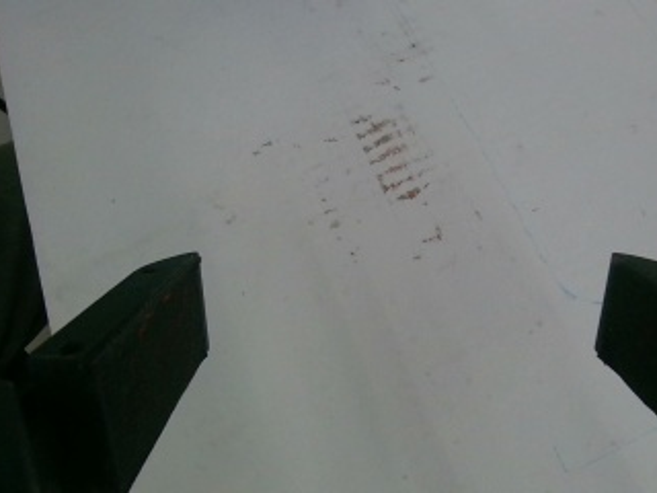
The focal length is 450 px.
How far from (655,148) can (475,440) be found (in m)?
0.24

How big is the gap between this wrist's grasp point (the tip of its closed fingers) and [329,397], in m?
0.17

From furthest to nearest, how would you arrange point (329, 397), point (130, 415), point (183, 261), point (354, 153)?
point (354, 153) > point (329, 397) > point (183, 261) > point (130, 415)

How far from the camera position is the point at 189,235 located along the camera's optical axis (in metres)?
0.30

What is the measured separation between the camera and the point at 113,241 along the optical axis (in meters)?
0.30

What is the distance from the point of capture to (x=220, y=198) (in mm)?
304

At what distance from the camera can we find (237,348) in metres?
0.27

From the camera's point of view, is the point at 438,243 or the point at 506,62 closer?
the point at 438,243

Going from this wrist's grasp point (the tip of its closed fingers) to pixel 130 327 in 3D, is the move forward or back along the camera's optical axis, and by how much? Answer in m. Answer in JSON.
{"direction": "back", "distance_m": 0.042}

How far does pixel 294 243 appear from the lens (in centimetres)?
29.2

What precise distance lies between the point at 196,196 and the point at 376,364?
16.2cm

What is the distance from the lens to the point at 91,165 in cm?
31.6

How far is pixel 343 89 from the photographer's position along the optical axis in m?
0.33

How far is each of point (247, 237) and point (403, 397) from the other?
14.0 cm

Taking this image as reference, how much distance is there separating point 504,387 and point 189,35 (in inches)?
13.19

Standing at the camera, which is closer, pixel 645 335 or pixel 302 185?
pixel 645 335

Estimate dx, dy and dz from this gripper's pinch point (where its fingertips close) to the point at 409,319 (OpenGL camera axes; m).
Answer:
(0.034, -0.039, -0.162)

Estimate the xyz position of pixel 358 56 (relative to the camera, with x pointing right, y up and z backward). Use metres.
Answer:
(0.023, 0.144, -0.336)

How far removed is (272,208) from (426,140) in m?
0.12

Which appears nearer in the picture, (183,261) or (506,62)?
(183,261)

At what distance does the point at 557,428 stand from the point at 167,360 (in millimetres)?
249

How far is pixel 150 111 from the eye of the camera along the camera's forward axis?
0.33 metres

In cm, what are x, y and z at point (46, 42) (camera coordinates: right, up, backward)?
(-21.3, 15.5, -35.1)

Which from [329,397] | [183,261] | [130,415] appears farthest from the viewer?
[329,397]

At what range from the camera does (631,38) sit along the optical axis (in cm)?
33.5

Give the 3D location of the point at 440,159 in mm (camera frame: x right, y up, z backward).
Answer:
(78, 61, -307)

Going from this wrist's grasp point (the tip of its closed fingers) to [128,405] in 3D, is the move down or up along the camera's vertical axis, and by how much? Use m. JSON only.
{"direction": "down", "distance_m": 0.017}
